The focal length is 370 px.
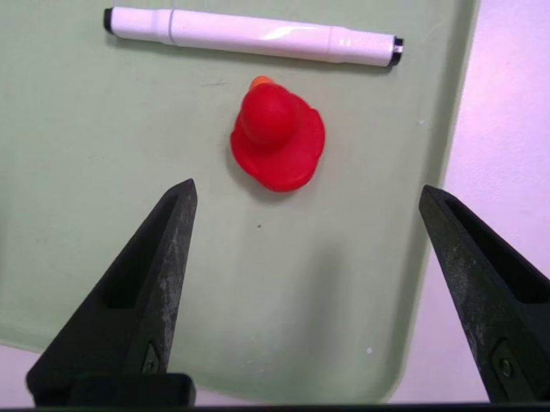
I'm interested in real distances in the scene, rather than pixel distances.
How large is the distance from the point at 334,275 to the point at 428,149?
3.21 inches

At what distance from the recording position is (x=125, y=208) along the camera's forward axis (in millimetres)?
204

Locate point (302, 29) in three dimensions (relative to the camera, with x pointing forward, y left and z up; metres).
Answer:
(0.179, -0.013, 0.086)

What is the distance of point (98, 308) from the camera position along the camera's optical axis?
78mm

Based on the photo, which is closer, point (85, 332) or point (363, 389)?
point (85, 332)

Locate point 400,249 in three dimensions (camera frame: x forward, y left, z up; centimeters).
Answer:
(19.1, -6.6, -2.2)

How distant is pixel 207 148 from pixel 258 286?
79 millimetres

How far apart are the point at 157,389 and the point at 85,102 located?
0.188m

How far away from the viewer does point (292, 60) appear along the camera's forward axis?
195 mm

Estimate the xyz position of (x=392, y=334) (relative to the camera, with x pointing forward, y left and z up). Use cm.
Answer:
(19.1, -6.2, -6.7)

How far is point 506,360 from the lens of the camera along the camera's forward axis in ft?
0.261

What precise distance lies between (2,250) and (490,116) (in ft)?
0.907

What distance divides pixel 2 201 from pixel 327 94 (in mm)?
191

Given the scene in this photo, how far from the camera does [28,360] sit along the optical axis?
213 millimetres

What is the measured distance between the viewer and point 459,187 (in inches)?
7.45

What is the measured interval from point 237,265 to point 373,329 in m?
0.079

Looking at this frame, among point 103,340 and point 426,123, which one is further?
point 426,123

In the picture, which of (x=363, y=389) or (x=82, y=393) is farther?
(x=363, y=389)

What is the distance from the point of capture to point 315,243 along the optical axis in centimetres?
19.5

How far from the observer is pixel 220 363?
200 millimetres

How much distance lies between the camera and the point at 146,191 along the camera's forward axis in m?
0.202
